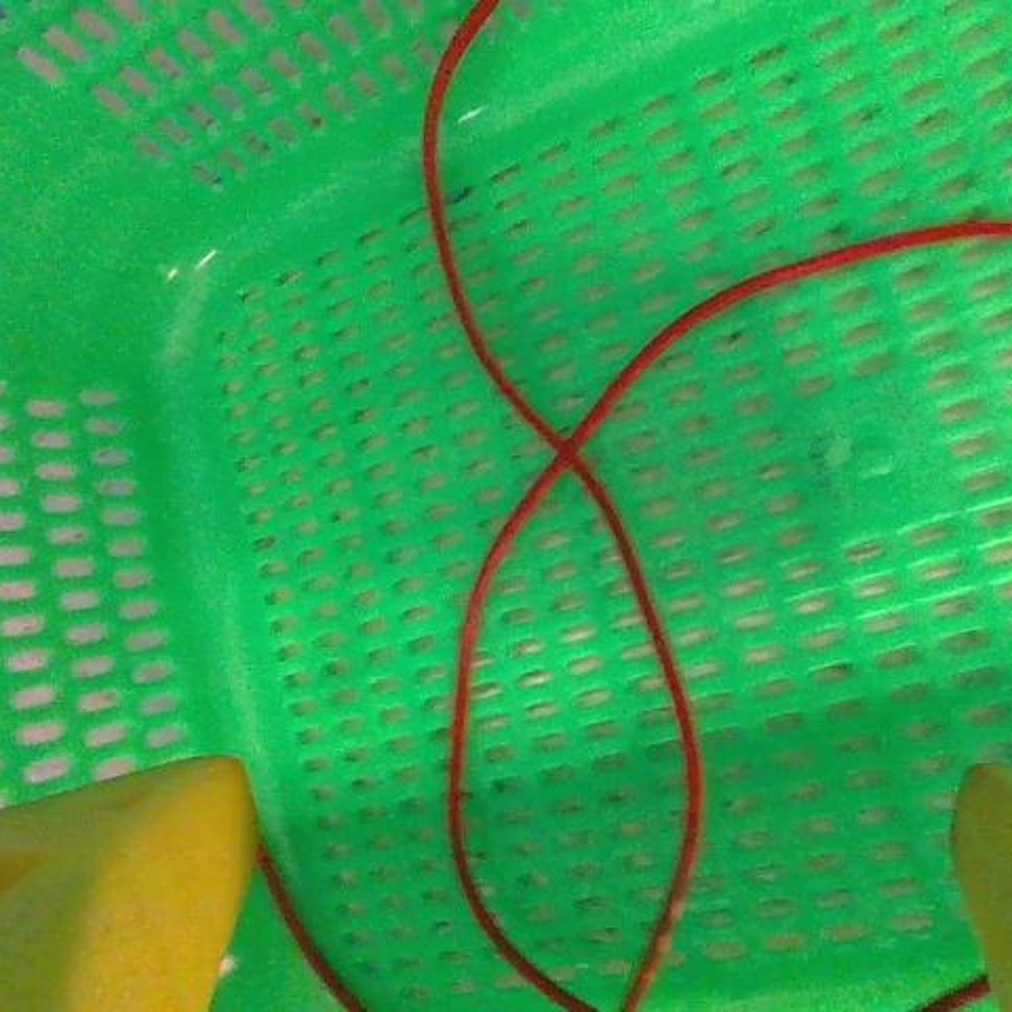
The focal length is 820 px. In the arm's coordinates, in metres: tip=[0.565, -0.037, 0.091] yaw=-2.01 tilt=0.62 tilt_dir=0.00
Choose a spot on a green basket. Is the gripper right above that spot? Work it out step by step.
Green basket: pixel (926, 633)
Where the gripper would land: (704, 709)
Gap right in the image ≈ 0.040 m
Gap up in the image ≈ 0.016 m
Image right, in the arm's axes = (cos(yaw), sin(yaw)) = (cos(-2.01), sin(-2.01)) = (-0.425, -0.905)
Image up, in the arm's axes = (-sin(yaw), cos(yaw)) = (0.905, -0.425)
Move = gap right · image right + gap up · image up = 0.040 · (-0.425, -0.905) + 0.016 · (0.905, -0.425) = (-0.003, -0.043) m
Goal = tip + move = (0.565, -0.037) + (-0.003, -0.043) = (0.562, -0.080) m
Distance to move = √((-0.003)² + (-0.043)²) = 0.043 m
Lined up (within 0.02 m)? 0.043 ≥ 0.02, so no
